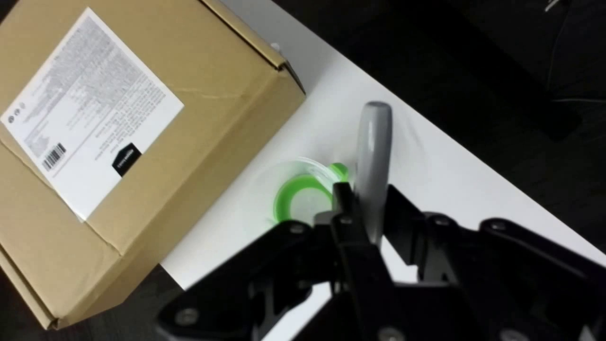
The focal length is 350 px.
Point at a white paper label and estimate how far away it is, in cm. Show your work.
Pixel: (94, 109)
Edge pixels: (38, 168), (136, 56)
Size in the image = sqrt((136 - 38)^2 + (168 - 56)^2) = 149 px
Physical size ≈ 13.8 cm
Distance from the camera = focal length * physical size / size in the image = 350 * 13.8 / 149 = 32.4 cm
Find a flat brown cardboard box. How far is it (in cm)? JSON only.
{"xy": [203, 137], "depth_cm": 28.6}
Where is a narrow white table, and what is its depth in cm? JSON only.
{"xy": [449, 190], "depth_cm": 32.0}
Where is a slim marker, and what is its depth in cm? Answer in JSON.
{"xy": [374, 152], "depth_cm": 14.3}
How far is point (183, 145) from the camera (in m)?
0.289
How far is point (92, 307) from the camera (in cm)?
31.9
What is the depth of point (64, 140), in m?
0.315
